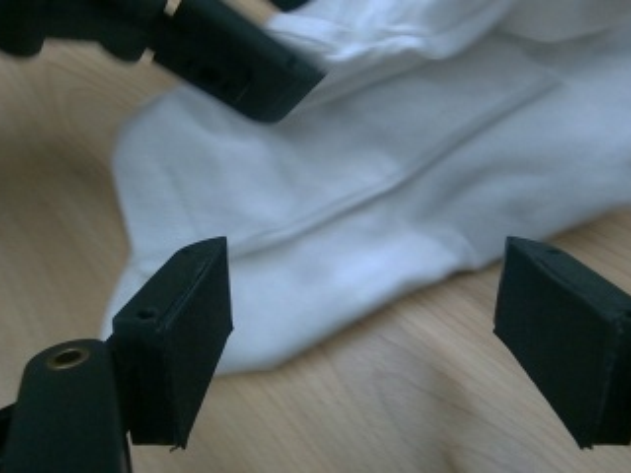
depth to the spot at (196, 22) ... 10.1cm.
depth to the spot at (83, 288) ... 15.7cm.
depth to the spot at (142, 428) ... 6.9cm.
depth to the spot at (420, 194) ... 15.6cm.
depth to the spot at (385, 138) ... 15.6cm.
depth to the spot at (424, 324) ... 14.2cm.
